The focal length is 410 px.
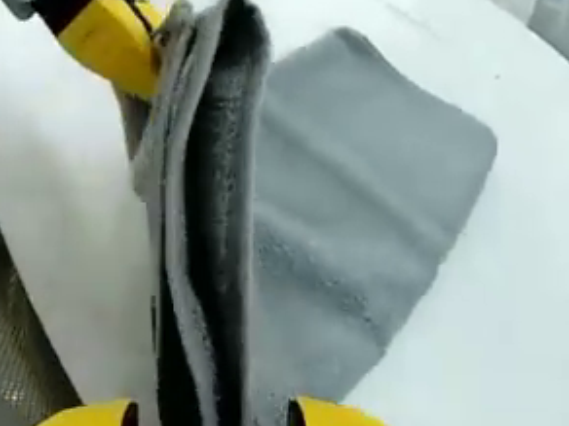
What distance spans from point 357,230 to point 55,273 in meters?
0.160

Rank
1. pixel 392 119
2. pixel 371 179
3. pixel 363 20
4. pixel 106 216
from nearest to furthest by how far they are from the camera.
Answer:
pixel 106 216
pixel 371 179
pixel 392 119
pixel 363 20

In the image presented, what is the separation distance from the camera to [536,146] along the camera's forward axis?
41.3cm

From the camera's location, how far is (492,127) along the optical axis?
39.5 centimetres

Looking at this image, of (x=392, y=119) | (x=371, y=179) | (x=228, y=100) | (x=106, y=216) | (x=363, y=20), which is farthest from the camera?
(x=363, y=20)

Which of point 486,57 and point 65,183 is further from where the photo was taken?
point 486,57

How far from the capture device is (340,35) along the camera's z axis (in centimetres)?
34.7

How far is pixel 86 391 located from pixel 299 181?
158mm

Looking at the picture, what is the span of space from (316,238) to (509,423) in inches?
6.52

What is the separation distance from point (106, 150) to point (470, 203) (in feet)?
0.823

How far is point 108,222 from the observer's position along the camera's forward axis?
20.0cm

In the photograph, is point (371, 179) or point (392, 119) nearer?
point (371, 179)

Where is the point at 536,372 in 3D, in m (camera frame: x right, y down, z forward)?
(0.175, 0.102, 0.224)

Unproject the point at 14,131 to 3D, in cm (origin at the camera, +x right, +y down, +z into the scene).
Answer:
(-17.0, -5.5, 21.9)

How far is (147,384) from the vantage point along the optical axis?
0.159m

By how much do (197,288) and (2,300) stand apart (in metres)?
0.123

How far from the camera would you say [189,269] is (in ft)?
0.366

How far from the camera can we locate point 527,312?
252 mm

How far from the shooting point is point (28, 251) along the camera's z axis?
17.6cm

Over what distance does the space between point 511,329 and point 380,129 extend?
16.9cm

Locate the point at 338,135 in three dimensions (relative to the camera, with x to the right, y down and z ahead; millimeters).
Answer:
(37, -52, 274)

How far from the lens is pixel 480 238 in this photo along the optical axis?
280 millimetres
